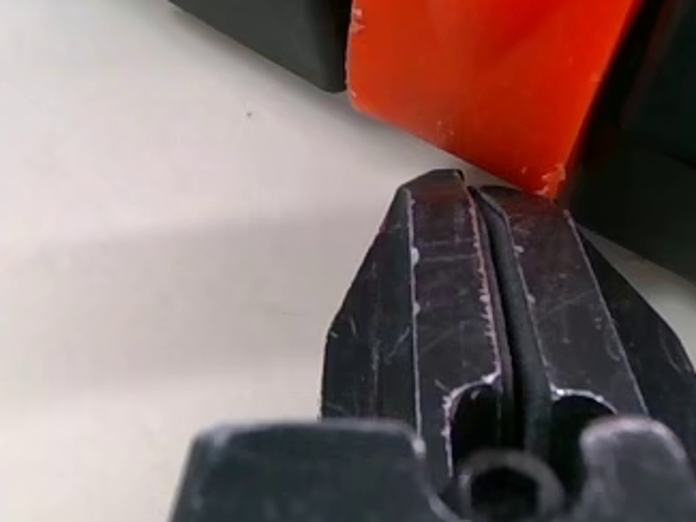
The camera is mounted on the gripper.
<question>Need the closer of pixel 39,202 and pixel 647,362 to the camera.</question>
<answer>Pixel 647,362 is the nearer one.</answer>
<question>Need the closer of pixel 362,285 and pixel 99,328 to the camera.</question>
<answer>Pixel 362,285 is the nearer one.</answer>
<question>Need the closer of pixel 73,180 and pixel 540,197 to the camera.</question>
<answer>Pixel 540,197 is the nearer one.</answer>
<question>Report the depth value at pixel 131,381.</question>
<answer>That's 0.100 meters.</answer>
<question>I'd like to know the distance between pixel 362,285 and pixel 99,328.</question>
<answer>They're about 0.042 meters apart.</answer>
<question>How much distance lies between pixel 647,362 and pixel 73,180, point to point?</question>
<answer>It comes to 0.076 meters.</answer>
